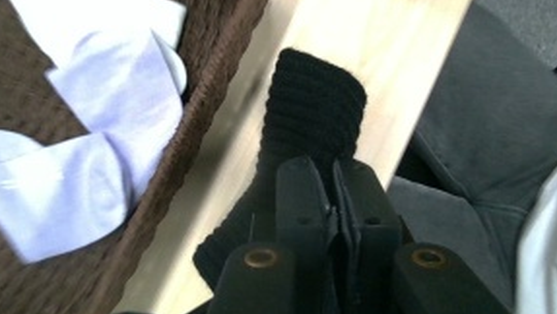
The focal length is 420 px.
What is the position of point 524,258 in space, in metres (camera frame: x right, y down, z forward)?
(0.278, 0.115, 0.469)

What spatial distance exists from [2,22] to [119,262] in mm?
228

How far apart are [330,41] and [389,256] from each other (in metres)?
0.330

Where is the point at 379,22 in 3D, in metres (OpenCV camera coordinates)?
(0.094, -0.126, 0.394)

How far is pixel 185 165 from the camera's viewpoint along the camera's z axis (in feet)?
1.040

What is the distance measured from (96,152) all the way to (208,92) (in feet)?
0.426

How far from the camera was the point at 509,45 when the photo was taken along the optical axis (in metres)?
0.504

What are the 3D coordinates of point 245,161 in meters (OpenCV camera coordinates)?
(-0.029, 0.004, 0.365)

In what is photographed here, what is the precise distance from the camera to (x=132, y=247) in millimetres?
259

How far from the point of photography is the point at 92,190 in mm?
325

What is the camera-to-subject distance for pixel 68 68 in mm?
314

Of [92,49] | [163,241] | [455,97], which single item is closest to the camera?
[92,49]

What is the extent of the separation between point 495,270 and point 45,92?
50.1 centimetres

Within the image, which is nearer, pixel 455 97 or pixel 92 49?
pixel 92 49

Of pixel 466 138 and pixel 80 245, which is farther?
pixel 466 138

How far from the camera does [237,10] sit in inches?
9.66

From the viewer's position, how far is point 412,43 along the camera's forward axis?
0.400m

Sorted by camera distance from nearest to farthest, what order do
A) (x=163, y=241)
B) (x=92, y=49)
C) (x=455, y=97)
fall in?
(x=92, y=49), (x=163, y=241), (x=455, y=97)

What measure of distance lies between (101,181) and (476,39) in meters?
0.436

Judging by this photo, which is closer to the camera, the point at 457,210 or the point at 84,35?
the point at 84,35

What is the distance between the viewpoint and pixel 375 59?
0.392m

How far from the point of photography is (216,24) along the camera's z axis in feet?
1.180

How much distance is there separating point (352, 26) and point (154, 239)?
258 millimetres
